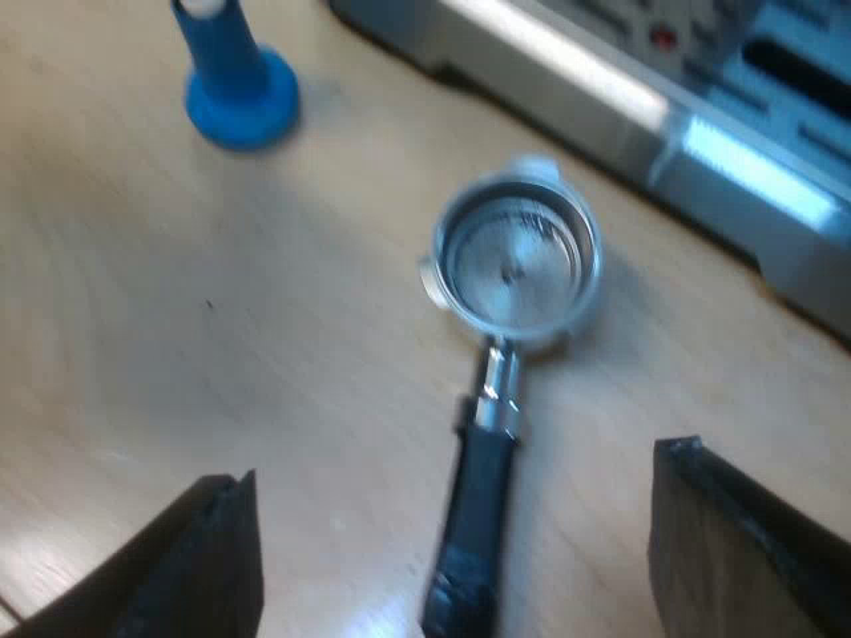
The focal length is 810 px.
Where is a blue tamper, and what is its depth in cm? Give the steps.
Pixel: (237, 80)
Edges: (187, 79), (287, 64)
Apparent size = √((287 - 187)² + (79 - 64)²) = 101 px
Real size ≈ 4.4 cm
Distance from the camera = focal length × real size / apparent size = 810 × 4.4 / 101 = 35.3 cm
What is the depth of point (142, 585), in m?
0.080
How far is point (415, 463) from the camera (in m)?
0.324
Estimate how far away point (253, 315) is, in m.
0.347
